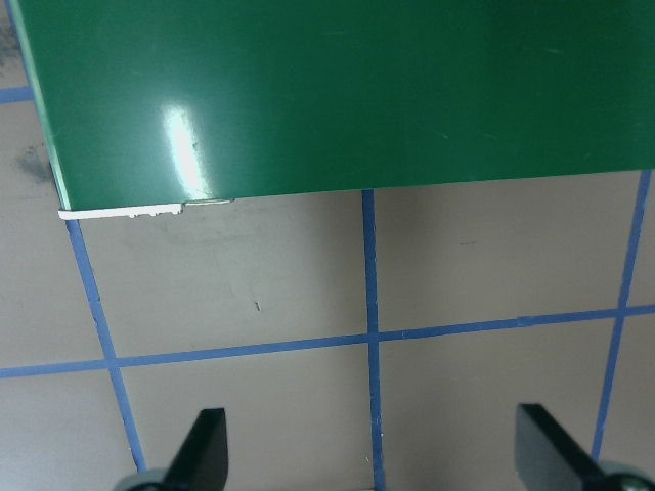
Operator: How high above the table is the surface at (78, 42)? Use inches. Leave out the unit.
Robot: 0.0
